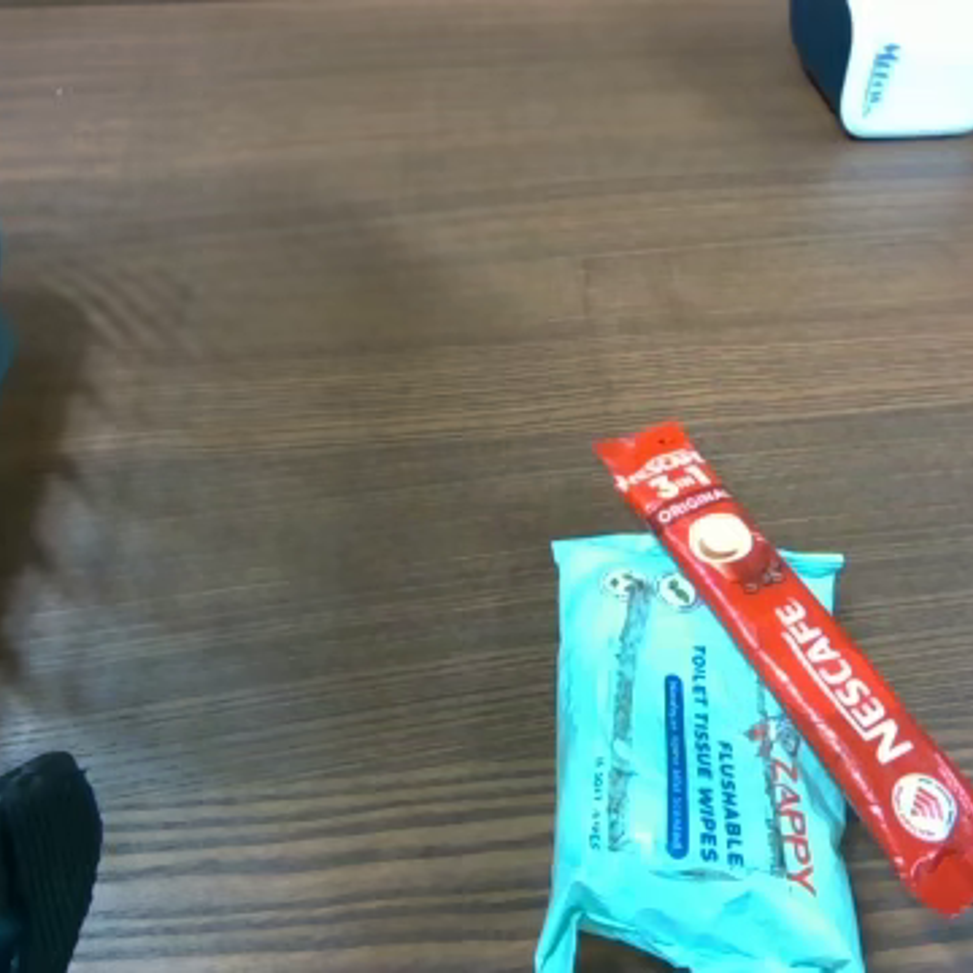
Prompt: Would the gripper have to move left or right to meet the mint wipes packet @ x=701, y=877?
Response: right

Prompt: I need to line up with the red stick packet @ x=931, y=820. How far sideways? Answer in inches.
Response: 3.4in to the right

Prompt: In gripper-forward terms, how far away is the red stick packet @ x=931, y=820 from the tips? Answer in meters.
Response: around 0.074m

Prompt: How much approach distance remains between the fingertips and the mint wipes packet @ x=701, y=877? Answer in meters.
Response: around 0.061m

